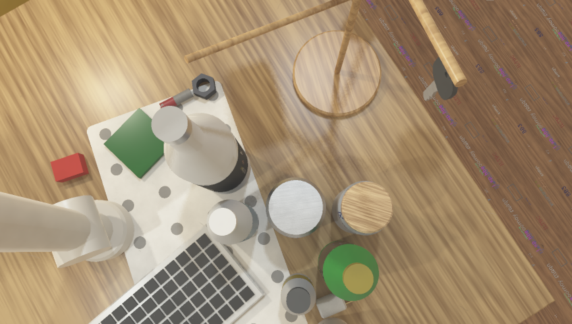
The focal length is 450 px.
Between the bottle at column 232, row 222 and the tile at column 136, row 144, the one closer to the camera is the bottle.
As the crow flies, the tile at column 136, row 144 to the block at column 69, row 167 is 0.100 m.
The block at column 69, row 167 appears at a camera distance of 0.654 m.
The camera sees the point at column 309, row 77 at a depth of 0.671 m.
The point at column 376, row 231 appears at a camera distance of 0.534 m.
